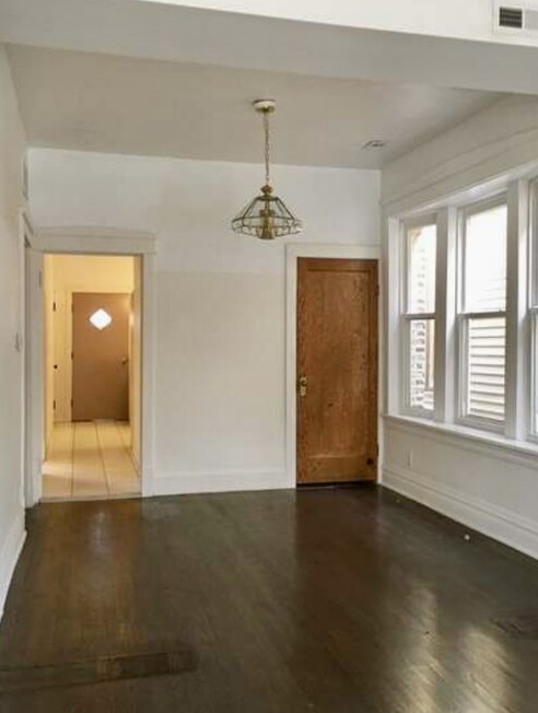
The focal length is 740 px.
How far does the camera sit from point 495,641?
128 inches

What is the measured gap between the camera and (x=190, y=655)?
3.15m

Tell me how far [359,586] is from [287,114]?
3.14 m

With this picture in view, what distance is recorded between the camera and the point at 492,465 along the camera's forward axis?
496cm

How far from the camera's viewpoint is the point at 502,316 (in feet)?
16.6

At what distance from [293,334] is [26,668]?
4099mm

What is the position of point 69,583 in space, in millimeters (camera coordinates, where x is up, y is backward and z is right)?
(-1251, -4127, -1097)

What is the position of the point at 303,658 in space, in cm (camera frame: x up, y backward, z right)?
(-127, -310, 14)

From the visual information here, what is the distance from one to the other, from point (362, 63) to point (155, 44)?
3.06 ft

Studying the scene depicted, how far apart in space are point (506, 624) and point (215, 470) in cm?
347

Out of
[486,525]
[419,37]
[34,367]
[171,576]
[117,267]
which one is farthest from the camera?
[117,267]

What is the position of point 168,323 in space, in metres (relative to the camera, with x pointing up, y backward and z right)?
(0.28, -6.41, -0.85)

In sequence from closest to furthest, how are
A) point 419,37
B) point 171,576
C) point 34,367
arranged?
point 419,37 < point 171,576 < point 34,367

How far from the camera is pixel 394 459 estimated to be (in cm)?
662

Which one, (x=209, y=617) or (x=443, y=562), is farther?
(x=443, y=562)

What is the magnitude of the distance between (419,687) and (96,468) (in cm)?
540

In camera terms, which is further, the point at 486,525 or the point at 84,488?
the point at 84,488

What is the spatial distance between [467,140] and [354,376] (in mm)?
2461

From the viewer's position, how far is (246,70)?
4.29m

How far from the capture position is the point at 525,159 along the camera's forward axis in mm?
4541

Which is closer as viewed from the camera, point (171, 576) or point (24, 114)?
point (171, 576)

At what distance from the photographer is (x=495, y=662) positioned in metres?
3.04

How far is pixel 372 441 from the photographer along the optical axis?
22.6ft
